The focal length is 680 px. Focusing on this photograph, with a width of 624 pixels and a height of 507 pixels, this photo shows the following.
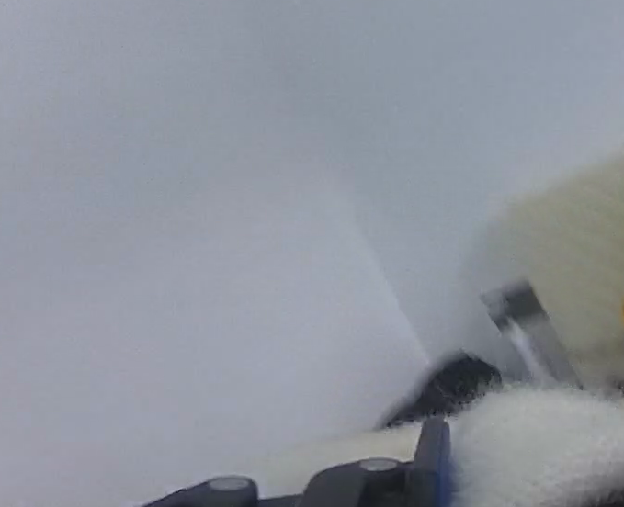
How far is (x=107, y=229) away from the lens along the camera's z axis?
1441 millimetres

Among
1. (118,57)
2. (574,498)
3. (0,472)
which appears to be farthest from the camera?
(118,57)

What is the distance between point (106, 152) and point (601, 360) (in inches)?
47.22

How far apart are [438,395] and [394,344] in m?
0.210

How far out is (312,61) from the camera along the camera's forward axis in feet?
6.084

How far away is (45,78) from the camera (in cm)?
144.8

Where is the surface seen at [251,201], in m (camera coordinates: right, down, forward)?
(-0.154, -0.129, 1.701)

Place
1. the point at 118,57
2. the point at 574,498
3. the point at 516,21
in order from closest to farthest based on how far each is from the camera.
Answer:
1. the point at 574,498
2. the point at 516,21
3. the point at 118,57

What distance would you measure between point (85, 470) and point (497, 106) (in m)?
1.189

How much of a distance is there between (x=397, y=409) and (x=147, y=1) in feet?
4.075

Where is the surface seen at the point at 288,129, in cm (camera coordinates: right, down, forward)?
(-7.1, -33.8, 184.4)

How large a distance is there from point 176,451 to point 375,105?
991mm

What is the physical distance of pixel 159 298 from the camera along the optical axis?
4.808 feet

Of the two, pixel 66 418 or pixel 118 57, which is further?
pixel 118 57

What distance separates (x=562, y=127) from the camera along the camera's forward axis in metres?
1.403

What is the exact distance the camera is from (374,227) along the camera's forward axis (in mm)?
1881

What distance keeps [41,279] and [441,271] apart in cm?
100.9

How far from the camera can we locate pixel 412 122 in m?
1.689

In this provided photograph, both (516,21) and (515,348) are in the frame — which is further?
(515,348)

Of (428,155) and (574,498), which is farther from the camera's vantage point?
(428,155)

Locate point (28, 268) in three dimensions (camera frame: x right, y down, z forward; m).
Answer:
(-0.582, 0.026, 1.304)

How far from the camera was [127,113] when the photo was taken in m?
1.559

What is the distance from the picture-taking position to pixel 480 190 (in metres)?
1.609
